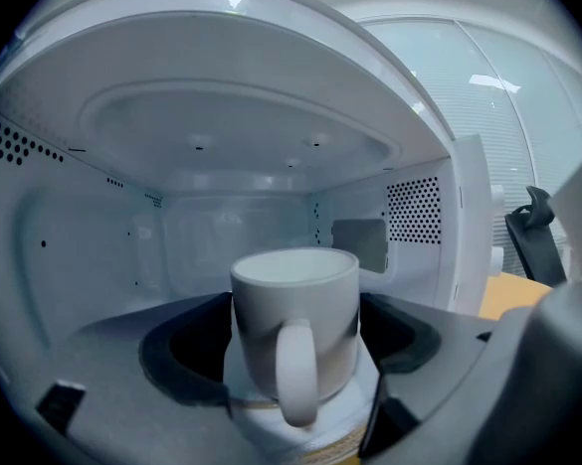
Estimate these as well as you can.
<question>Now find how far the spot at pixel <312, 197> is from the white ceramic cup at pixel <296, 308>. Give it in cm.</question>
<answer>~25.8 cm</answer>
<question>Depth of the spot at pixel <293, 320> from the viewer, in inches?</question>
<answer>Around 2.6 in.</answer>
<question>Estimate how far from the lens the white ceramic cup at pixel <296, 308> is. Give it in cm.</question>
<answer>Roughly 6.7 cm.</answer>
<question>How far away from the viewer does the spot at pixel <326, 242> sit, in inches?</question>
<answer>10.8 in or so.</answer>
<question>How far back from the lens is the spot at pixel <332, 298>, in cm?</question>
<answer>The depth is 7.0 cm.</answer>
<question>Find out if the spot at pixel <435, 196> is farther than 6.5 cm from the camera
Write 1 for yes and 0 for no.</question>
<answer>1</answer>
